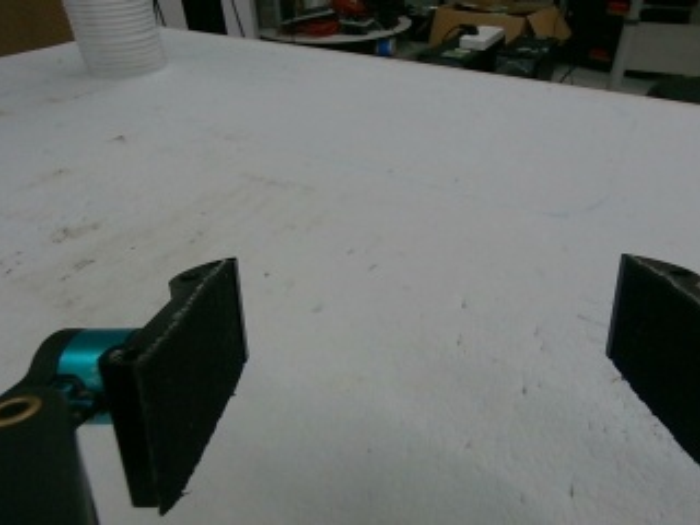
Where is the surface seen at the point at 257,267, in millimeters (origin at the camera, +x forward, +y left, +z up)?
(207, 40, -2)

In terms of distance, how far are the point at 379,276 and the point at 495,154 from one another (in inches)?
5.26

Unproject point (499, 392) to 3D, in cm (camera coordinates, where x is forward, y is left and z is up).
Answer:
(14.9, -4.8, -4.1)

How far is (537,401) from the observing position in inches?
5.72

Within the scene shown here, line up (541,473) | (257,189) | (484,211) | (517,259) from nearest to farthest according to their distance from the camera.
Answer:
(541,473)
(517,259)
(484,211)
(257,189)

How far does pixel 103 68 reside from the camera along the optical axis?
1.424 ft

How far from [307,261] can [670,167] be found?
0.214 meters

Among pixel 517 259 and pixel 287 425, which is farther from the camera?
pixel 517 259

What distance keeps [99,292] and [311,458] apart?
120mm

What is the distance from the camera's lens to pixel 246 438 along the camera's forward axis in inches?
5.60

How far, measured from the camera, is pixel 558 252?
0.667 feet

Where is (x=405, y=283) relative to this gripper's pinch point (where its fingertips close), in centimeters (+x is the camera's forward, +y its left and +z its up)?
(8.2, -0.8, -0.2)

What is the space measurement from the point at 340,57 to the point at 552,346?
1.262 feet

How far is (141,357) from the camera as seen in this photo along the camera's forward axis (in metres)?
0.067

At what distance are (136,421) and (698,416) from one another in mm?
87

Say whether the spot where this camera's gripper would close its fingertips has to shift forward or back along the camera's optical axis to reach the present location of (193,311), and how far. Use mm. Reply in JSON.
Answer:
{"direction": "back", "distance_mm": 31}

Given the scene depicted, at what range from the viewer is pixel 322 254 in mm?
212

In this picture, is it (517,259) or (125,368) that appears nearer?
(125,368)

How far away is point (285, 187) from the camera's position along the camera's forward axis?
261 mm

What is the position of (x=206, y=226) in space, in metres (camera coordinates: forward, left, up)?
(0.235, 0.069, 0.018)

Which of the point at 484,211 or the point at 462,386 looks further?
the point at 484,211

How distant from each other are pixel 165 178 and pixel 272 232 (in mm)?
92

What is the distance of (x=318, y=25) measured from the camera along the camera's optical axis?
2592 millimetres

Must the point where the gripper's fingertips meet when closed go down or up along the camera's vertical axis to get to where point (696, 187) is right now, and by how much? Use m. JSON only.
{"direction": "up", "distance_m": 0.046}

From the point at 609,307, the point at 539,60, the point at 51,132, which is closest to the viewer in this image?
the point at 609,307

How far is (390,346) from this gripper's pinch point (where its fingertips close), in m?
0.060

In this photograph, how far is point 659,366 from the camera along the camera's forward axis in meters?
0.083
